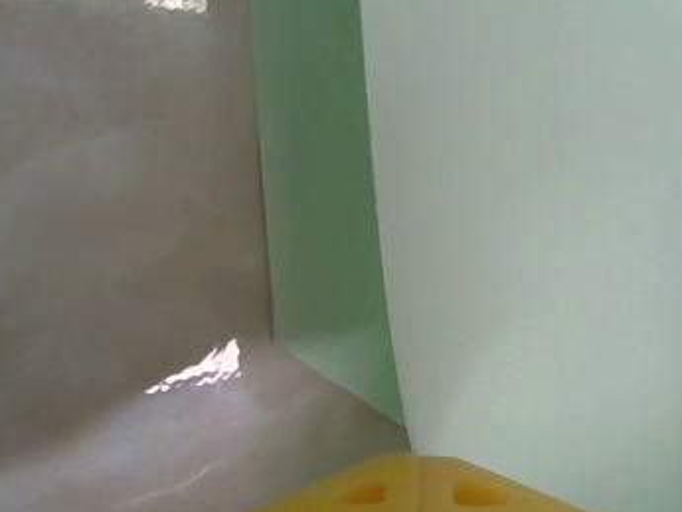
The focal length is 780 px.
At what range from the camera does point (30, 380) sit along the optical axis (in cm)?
9.7

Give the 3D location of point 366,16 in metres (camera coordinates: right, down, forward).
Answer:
(0.003, -0.031, 0.101)

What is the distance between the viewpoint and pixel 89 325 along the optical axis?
98 mm

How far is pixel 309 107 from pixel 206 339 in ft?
0.111

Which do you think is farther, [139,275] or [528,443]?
[528,443]

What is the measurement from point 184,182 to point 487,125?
0.153 ft

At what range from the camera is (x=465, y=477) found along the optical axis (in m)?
0.084

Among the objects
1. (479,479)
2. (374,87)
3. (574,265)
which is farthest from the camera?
(574,265)

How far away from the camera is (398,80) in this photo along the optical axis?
10.6 centimetres

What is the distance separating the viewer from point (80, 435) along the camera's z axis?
103 mm

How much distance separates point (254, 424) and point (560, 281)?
0.059m

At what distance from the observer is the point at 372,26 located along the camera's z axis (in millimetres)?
102

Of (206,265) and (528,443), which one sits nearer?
(206,265)

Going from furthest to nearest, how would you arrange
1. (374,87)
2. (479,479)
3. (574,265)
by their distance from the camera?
(574,265)
(374,87)
(479,479)

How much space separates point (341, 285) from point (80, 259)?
0.036 metres

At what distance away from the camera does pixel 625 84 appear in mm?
128

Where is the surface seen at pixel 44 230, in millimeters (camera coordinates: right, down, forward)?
(-33, -3, 92)

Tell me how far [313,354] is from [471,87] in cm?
4.5

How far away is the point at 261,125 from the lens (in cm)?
9.9

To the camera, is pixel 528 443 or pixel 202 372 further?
pixel 528 443

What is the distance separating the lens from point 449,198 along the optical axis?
0.386ft

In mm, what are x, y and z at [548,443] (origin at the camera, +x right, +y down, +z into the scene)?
(40, 36, 150)
